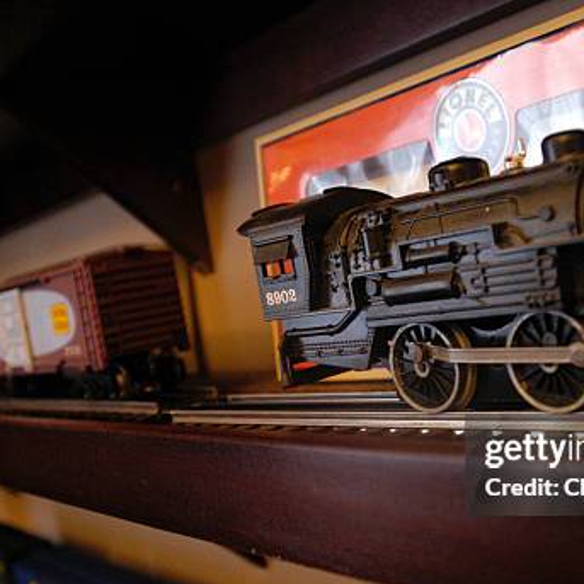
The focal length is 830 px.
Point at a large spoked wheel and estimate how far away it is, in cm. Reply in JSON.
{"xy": [562, 375], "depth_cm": 27.6}
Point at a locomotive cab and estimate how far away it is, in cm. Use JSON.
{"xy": [297, 247], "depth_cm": 33.3}
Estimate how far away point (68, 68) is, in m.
0.49
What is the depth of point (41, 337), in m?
0.59
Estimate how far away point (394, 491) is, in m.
0.27
